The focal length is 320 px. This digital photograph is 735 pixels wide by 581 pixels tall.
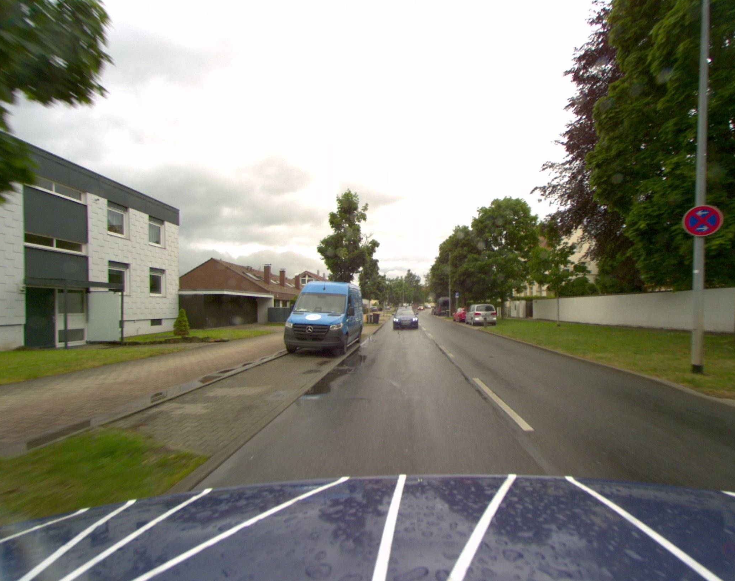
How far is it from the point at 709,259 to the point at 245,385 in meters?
10.9

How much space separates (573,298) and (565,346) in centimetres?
1616

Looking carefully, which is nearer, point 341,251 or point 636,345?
point 636,345

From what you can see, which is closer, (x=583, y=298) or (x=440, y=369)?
(x=440, y=369)

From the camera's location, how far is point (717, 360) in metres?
7.13

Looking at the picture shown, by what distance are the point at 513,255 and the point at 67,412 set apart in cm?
2727

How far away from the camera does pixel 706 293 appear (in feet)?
42.1

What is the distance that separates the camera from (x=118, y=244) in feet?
55.3

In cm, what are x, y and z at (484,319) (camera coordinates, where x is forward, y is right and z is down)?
(1969, 751, 186)

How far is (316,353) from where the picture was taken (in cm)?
1212

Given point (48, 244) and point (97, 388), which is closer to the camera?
point (97, 388)

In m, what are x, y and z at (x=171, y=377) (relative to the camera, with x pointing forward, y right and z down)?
(7.89, -4.42, 2.01)

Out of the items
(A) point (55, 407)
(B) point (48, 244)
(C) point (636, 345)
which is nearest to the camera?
(A) point (55, 407)

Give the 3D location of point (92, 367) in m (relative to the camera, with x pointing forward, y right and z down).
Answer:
(8.84, -6.75, 1.95)

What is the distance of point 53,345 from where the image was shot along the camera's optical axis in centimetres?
1389

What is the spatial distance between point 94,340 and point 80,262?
3273 millimetres

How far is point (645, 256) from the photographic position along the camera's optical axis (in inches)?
345

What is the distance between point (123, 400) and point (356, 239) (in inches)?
518

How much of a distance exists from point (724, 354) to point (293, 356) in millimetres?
12619

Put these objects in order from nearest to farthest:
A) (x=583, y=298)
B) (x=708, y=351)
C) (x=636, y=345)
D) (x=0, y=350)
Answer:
(x=708, y=351), (x=636, y=345), (x=0, y=350), (x=583, y=298)

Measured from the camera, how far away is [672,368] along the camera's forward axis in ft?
21.6

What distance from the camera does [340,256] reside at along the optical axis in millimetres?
16516

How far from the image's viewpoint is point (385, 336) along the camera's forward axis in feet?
60.4
